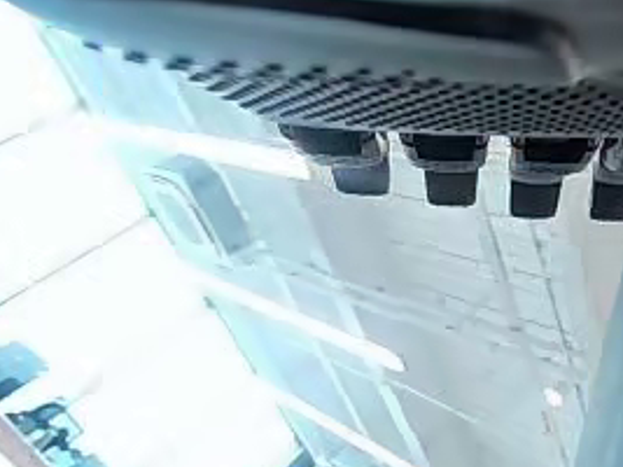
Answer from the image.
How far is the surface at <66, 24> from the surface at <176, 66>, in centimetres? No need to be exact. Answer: My estimate is 1 centimetre.
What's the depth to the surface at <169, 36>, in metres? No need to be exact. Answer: That's 0.06 metres.
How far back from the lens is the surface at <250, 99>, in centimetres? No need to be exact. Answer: I'd estimate 9 centimetres.
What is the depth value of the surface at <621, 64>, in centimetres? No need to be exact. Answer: Approximately 5 centimetres.
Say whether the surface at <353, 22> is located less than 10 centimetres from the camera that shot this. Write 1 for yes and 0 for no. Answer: 1
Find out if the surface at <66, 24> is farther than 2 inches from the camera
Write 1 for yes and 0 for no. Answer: 1
